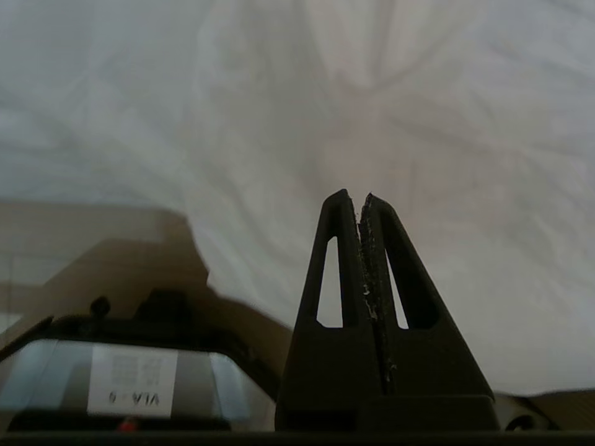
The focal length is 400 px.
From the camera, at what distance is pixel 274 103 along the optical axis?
0.516ft

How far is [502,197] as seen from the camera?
0.17 meters

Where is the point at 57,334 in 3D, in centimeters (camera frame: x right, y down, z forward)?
(-30.5, 14.3, 53.6)

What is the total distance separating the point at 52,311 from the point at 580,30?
868 mm

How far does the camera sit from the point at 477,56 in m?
0.14

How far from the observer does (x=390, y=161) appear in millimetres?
165

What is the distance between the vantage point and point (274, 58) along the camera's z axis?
5.79 inches

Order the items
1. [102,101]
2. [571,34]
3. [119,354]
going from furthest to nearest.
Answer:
[119,354] > [102,101] > [571,34]

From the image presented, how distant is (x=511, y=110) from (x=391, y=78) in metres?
0.05

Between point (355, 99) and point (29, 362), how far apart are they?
567mm

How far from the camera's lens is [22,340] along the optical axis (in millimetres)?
536

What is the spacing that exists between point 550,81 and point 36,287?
0.84 meters

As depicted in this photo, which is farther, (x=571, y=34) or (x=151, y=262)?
(x=151, y=262)

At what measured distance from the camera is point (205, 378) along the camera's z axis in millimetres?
551

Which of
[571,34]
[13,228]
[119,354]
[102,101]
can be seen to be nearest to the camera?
[571,34]

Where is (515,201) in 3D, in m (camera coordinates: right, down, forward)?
(0.094, -0.009, 0.164)

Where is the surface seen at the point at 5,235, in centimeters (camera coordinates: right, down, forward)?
(-47.9, 2.0, 69.9)

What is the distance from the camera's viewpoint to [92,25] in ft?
0.51

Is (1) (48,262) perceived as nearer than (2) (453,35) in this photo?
No

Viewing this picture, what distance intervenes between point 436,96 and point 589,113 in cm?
6.0

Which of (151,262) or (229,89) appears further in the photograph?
(151,262)

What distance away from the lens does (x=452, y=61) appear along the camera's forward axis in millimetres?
139

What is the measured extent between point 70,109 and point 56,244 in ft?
2.04
